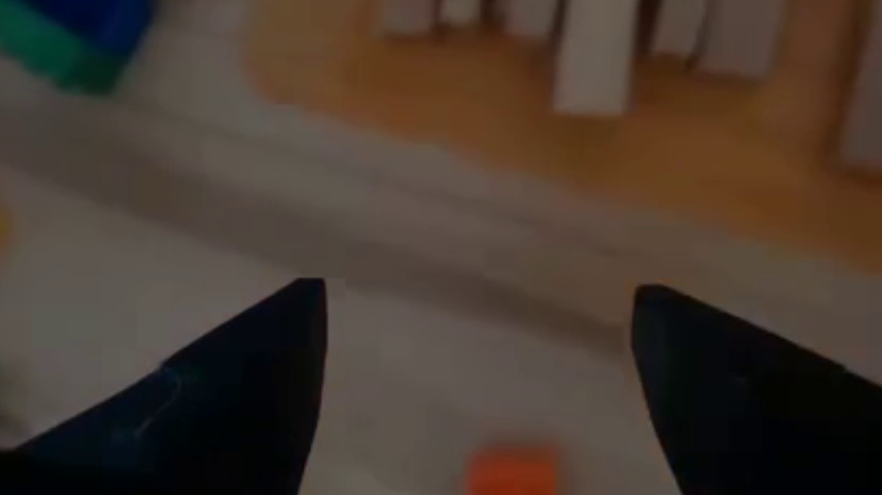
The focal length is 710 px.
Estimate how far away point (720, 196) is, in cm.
26.6
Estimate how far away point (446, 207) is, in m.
0.29
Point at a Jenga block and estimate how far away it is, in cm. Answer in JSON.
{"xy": [596, 44], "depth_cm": 24.6}
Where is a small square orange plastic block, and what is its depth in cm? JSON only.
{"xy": [513, 476], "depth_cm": 26.2}
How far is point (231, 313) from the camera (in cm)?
30.9
